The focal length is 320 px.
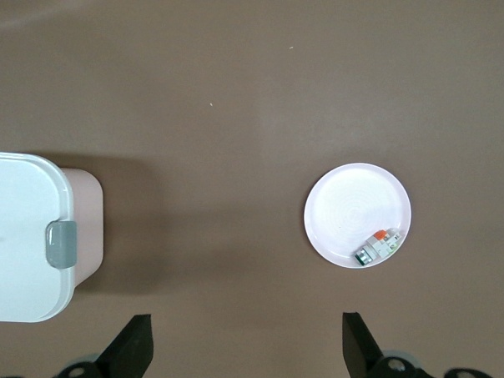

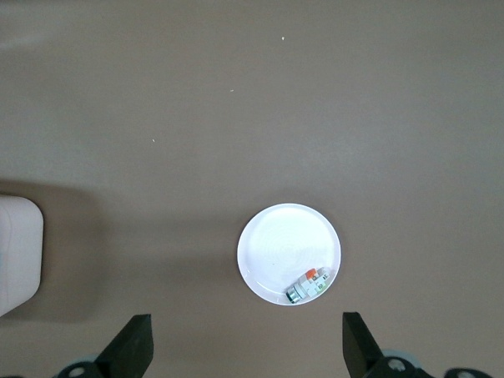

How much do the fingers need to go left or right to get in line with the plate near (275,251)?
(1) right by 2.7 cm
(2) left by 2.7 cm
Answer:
(1) right by 2.7 cm
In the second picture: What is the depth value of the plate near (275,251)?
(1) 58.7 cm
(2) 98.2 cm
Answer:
(1) 58.7 cm
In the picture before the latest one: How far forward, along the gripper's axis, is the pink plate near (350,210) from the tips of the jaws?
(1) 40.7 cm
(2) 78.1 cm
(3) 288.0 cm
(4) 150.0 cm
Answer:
(1) 40.7 cm
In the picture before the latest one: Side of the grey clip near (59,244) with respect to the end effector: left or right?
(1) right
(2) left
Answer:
(2) left
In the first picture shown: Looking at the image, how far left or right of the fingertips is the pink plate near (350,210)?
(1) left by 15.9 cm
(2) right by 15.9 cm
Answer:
(2) right by 15.9 cm
